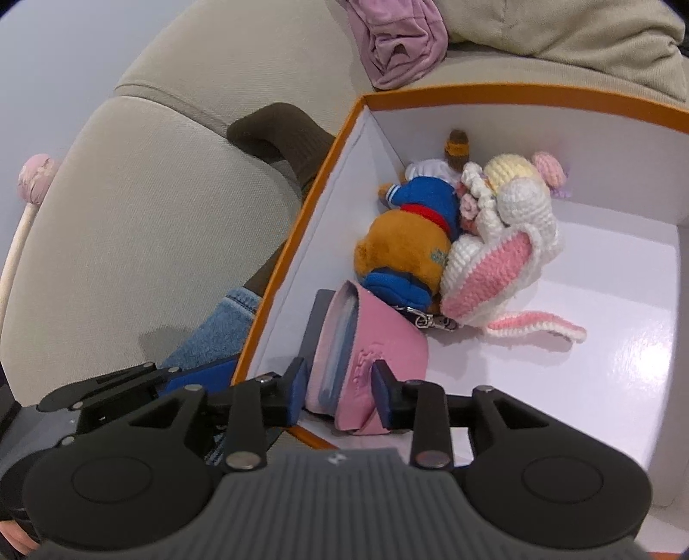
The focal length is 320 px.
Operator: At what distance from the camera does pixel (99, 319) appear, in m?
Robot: That's 0.252 meters.
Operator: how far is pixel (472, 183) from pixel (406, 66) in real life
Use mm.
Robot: Approximately 277 millimeters.
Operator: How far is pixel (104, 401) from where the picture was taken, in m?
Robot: Depth: 0.125 meters.
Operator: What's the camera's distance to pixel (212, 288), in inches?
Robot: Estimated at 12.2 inches.
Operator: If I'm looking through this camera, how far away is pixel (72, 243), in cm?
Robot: 23.8 centimeters from the camera.
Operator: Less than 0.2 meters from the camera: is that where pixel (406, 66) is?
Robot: no
